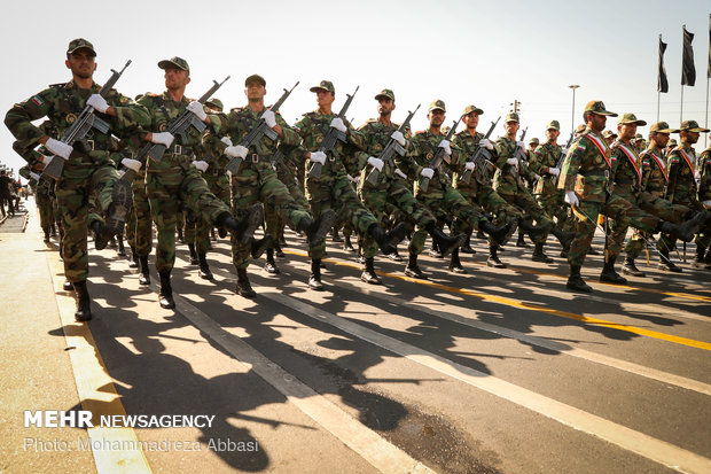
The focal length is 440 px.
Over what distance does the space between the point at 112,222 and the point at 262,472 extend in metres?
2.91

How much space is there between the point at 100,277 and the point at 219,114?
3.21 m

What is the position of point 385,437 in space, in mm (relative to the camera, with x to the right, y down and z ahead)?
(162, 1068, 2344)

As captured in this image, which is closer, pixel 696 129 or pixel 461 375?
pixel 461 375

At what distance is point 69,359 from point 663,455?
390cm

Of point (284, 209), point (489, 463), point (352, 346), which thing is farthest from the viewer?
point (284, 209)

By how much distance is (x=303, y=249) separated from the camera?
992 centimetres

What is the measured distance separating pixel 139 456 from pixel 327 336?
200 cm

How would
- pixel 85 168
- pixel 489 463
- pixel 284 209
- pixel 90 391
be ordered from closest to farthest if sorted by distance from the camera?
pixel 489 463 < pixel 90 391 < pixel 85 168 < pixel 284 209

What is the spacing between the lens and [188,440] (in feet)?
7.70

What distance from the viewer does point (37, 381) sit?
298cm

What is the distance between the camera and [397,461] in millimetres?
2135

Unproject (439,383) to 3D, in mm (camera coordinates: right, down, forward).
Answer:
(574, 1000, 3000)

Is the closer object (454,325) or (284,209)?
(454,325)

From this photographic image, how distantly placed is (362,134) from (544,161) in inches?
222

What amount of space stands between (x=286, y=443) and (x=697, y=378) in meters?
2.90

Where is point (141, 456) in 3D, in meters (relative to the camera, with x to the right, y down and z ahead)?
(-1.07, 1.09, 2.20)

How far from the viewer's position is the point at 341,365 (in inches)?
131

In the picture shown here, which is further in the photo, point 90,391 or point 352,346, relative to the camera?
point 352,346

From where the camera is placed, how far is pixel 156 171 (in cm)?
490

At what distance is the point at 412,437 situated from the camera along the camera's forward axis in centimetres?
234

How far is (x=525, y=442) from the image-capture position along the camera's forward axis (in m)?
2.30

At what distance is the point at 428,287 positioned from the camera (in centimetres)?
613
